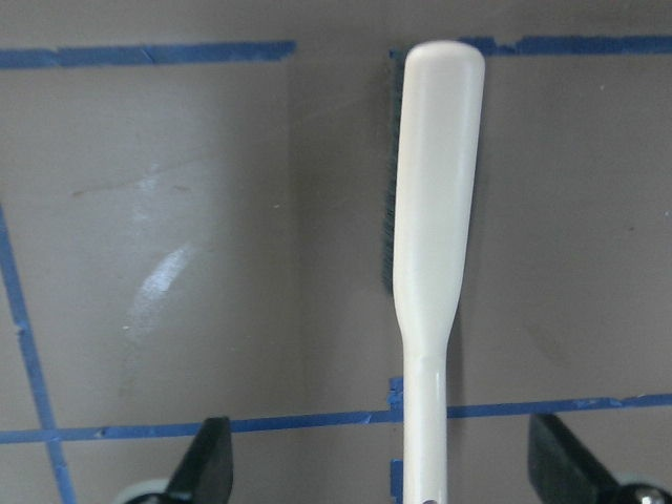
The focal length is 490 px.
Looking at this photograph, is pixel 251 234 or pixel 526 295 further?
pixel 526 295

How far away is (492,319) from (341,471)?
0.498 ft

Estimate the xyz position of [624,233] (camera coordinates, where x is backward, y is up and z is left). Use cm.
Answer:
(-30.4, 1.2, -17.3)

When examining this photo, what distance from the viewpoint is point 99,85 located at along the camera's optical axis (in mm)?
261

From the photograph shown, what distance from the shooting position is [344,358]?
321 millimetres

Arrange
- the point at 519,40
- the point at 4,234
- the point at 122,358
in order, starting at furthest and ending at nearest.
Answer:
the point at 122,358 > the point at 4,234 > the point at 519,40

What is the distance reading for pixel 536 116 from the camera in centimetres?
27.7

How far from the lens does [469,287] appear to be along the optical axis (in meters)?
0.309

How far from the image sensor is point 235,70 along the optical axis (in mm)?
262

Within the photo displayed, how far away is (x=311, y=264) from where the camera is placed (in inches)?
11.79

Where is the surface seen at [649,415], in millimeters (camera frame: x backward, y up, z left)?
(-349, -116, -217)

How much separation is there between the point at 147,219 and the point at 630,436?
0.362 metres

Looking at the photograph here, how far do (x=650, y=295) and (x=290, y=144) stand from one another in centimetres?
25.0

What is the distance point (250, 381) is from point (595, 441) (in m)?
0.250

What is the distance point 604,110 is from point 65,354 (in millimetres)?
356

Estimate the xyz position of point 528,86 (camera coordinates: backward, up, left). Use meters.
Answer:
(-0.272, 0.092, -0.102)

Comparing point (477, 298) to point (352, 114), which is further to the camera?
point (477, 298)

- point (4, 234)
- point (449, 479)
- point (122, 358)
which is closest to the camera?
point (4, 234)

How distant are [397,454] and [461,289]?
131mm

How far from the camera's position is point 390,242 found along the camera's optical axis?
29.9 centimetres

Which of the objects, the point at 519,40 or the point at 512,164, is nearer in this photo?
the point at 519,40

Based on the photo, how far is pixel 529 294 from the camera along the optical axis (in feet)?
1.029

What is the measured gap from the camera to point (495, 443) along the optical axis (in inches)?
13.70
